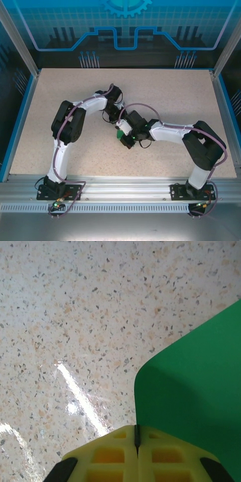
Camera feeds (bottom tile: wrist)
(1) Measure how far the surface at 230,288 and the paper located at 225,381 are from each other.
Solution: 5.5 cm
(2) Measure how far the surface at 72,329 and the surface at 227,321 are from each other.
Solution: 10.0 cm
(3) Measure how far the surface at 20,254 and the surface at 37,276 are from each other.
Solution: 2.6 cm
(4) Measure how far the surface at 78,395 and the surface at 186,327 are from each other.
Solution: 8.3 cm
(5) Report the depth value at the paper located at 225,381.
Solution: 10.1 cm
